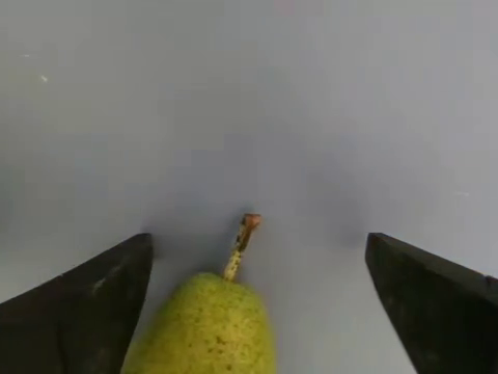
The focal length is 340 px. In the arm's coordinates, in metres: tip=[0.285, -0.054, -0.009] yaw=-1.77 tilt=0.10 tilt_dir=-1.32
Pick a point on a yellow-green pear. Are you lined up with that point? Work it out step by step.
Yellow-green pear: pixel (204, 332)
Going straight down, the gripper lands at: (257, 245)
Offset right in the image ≈ -0.018 m
Offset up in the image ≈ -0.018 m
Image right, in the arm's axes = (cos(yaw), sin(yaw)) = (cos(-1.77), sin(-1.77)) = (-0.198, -0.980)
Image up, in the arm's axes = (-sin(yaw), cos(yaw)) = (0.980, -0.198)
Move = offset right * image right + offset up * image up = -0.018 * (-0.198, -0.980) + (-0.018) * (0.980, -0.198) = (-0.014, 0.021) m
Target = tip + move = (0.285, -0.054) + (-0.014, 0.021) = (0.271, -0.033) m
Distance to move = sqrt((-0.014)^2 + 0.021^2) = 0.025 m
Lined up (within 0.02 m)? 0.025 >= 0.02, so no
